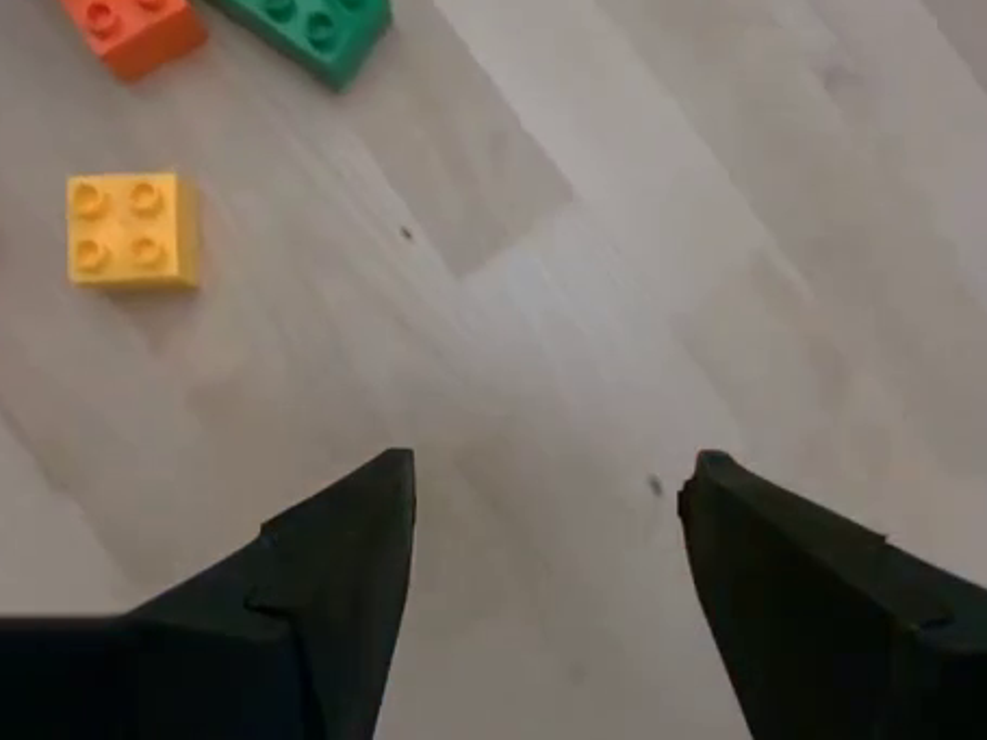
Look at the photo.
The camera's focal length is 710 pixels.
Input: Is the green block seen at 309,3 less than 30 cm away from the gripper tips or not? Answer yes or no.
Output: yes
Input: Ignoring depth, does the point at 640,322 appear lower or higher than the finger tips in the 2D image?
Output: higher
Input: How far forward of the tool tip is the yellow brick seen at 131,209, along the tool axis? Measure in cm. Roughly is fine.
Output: about 11 cm
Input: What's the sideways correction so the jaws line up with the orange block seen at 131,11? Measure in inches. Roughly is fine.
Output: left by 5 in
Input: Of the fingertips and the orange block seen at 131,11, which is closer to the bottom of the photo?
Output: the fingertips
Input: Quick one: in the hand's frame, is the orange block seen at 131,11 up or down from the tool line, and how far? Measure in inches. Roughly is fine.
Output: up by 3 in
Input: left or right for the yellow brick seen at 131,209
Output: left
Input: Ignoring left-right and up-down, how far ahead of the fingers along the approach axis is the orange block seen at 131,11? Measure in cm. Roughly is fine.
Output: about 14 cm
